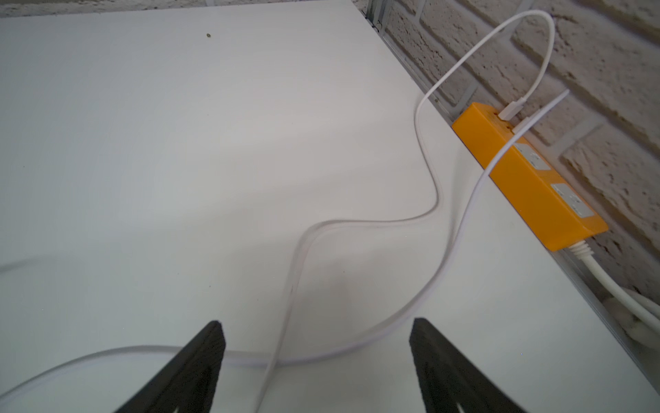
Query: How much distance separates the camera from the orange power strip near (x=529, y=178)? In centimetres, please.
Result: roughly 21.5 cm
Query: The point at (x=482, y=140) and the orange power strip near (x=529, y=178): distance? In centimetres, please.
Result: roughly 5.5 cm
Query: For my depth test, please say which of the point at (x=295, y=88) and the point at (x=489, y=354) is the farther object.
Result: the point at (x=295, y=88)
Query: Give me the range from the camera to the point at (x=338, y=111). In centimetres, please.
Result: roughly 26.1 cm
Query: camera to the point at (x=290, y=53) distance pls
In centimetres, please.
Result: roughly 31.5 cm
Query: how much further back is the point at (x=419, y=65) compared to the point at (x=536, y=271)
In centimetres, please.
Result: roughly 16.2 cm
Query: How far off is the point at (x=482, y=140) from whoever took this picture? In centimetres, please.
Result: roughly 24.4 cm
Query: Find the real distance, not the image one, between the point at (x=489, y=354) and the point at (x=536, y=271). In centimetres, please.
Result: roughly 8.2 cm
